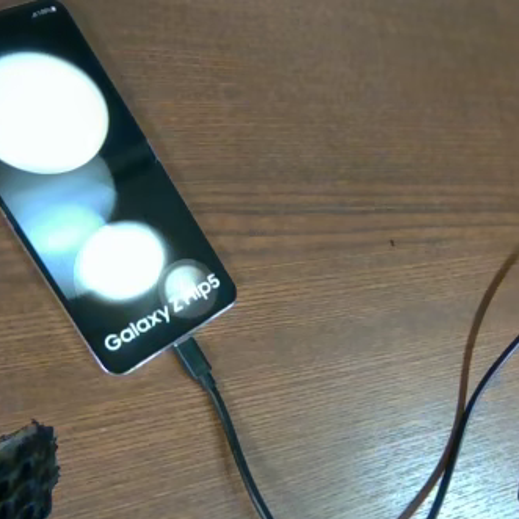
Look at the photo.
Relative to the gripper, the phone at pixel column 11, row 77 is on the left.
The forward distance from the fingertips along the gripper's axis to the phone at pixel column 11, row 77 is 16.6cm.
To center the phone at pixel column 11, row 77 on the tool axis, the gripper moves 12.6cm left and 5.6cm up.
